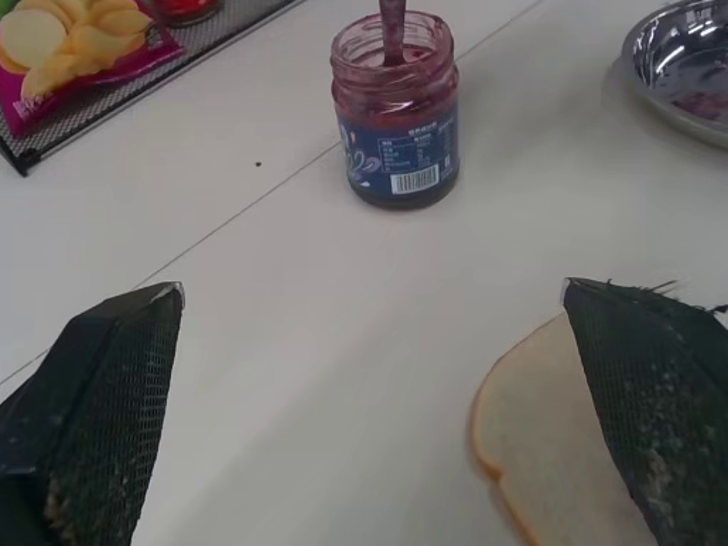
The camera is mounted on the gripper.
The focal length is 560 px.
What's the straight distance from the spot at (x=396, y=111) over to the steel dish at (x=714, y=62)? (in cm) Use a full sentence. The straight-line distance between the spot at (x=396, y=111) and the steel dish at (x=714, y=62) is 20.4 centimetres.
What distance is the steel dish at (x=714, y=62) from the camera at? (in cm) Use a full sentence. The z-distance from the camera to the steel dish at (x=714, y=62) is 31.7 centimetres.
For this image, determine the depth of point (x=682, y=252). (in cm) Use a full sentence. Looking through the camera, point (x=682, y=252) is about 24.7 centimetres away.
Which has the larger depth value, the spot at (x=396, y=111) or point (x=303, y=190)? Use a full sentence. Comparing point (x=303, y=190) and the spot at (x=396, y=111), the more distant object is point (x=303, y=190).
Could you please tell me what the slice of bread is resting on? The slice of bread is resting on a white tabletop.
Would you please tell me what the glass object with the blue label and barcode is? It is an open glass jar with dark red contents.
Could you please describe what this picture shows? The picture shows two dark gripper fingers over a white tabletop with a slice of bread, an open blue-labelled jar with a utensil in it, a shiny metal bowl, and a black mesh tray holding a snack packet.
